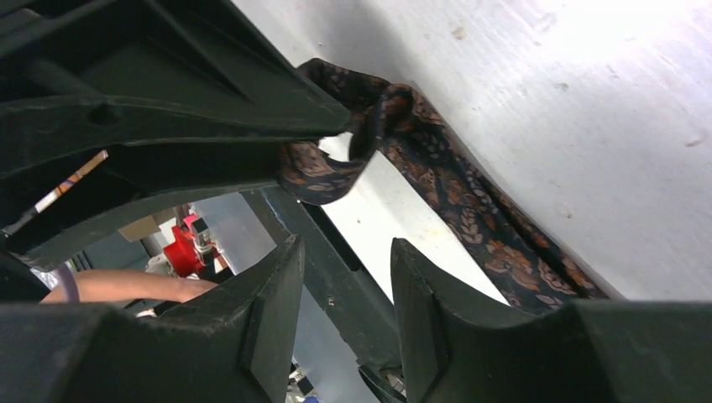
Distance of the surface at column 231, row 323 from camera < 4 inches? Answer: yes
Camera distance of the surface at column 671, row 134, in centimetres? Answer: About 10.3 centimetres.
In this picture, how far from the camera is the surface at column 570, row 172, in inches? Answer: It's about 5.1 inches away.
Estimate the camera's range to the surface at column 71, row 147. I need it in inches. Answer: I'd estimate 4.1 inches.
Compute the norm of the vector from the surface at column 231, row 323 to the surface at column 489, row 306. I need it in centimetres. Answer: Roughly 5.4 centimetres in a straight line.
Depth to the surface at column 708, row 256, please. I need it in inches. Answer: The depth is 4.3 inches.
